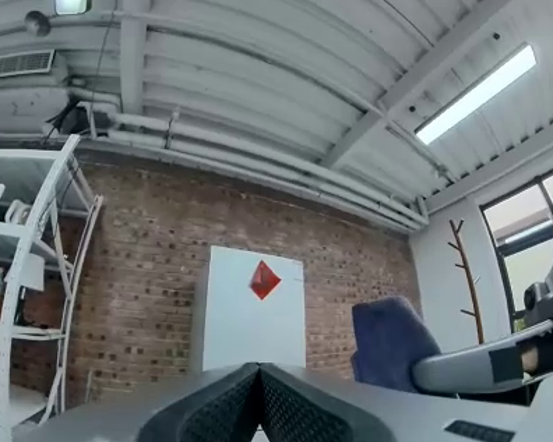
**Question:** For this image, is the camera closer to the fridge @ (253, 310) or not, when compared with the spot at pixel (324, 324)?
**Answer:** Yes

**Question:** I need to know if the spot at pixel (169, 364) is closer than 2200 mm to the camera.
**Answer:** Yes

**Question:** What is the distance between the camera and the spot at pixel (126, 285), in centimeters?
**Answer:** The camera is 118 cm from the spot at pixel (126, 285).

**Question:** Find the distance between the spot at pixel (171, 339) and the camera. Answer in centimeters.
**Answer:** It's about 115 cm away.

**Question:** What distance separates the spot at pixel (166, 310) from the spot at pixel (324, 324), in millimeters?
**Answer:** Straight line: 1361 mm.

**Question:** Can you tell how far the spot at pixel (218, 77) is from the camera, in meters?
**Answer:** Close to 1.55 m.

